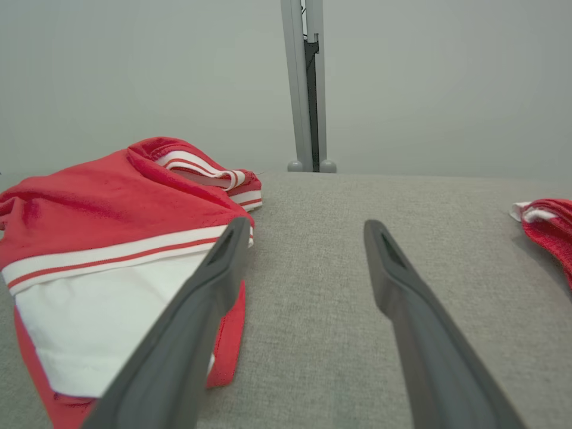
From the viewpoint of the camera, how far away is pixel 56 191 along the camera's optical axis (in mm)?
214

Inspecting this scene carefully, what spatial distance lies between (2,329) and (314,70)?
0.576 meters

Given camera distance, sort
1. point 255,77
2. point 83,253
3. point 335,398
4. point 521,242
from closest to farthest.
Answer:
point 335,398 → point 83,253 → point 521,242 → point 255,77

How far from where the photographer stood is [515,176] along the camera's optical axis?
0.569 metres

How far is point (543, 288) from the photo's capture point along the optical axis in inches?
7.26

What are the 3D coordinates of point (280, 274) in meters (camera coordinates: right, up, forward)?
(-0.004, -0.045, 0.223)

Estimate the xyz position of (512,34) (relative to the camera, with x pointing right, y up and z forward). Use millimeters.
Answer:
(381, 304, 445)

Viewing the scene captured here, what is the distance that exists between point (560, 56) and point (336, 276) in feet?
1.915

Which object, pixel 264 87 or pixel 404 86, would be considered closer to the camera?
pixel 404 86

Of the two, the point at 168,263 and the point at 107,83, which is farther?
the point at 107,83

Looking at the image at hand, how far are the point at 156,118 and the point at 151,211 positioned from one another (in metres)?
0.573

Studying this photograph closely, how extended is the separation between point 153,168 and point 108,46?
57.7 centimetres

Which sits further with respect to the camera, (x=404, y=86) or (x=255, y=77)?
(x=255, y=77)

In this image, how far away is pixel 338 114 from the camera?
0.600m

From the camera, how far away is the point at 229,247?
9.2 centimetres

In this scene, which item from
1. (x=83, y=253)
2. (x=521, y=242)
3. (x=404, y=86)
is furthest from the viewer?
(x=404, y=86)

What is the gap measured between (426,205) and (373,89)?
0.360 m

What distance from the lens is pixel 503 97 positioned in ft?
1.637

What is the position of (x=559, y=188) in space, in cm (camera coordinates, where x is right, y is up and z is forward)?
(30.5, 2.9, 29.3)

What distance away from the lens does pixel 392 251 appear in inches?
3.48

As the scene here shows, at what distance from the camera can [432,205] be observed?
0.283 metres

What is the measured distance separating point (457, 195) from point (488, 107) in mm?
349

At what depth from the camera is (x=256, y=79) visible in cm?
59.7
